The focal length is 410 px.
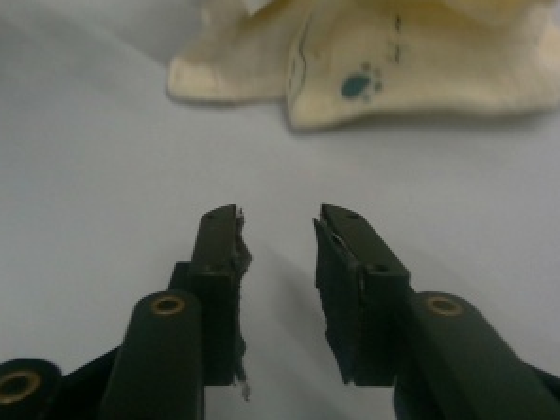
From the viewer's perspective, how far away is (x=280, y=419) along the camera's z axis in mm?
110

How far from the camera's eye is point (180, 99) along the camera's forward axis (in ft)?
0.562

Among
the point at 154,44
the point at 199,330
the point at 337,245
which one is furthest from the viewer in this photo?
the point at 154,44

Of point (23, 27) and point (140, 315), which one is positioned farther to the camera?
point (23, 27)

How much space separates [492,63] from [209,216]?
12.6 cm

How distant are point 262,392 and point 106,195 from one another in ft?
0.291

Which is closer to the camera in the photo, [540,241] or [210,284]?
[210,284]

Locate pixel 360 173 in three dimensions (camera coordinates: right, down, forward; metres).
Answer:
(0.028, -0.013, 0.150)

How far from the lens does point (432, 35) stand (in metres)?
0.160

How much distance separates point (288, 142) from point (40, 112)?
109mm

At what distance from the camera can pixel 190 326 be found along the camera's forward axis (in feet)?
0.207

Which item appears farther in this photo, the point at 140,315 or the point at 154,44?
the point at 154,44

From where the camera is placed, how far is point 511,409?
0.168ft

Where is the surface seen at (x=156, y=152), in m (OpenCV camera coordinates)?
(-0.049, -0.023, 0.158)

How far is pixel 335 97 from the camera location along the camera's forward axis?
0.158m

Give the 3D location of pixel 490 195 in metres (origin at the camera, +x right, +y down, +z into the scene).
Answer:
(0.070, -0.005, 0.143)

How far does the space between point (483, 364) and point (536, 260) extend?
88 millimetres

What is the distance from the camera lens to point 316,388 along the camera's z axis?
114 millimetres

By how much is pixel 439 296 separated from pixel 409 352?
0.043 feet

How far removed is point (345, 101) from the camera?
15.7 cm

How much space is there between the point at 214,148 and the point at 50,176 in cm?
6.5

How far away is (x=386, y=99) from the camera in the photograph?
154 millimetres

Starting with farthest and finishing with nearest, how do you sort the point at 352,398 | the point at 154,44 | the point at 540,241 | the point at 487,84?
1. the point at 154,44
2. the point at 487,84
3. the point at 540,241
4. the point at 352,398
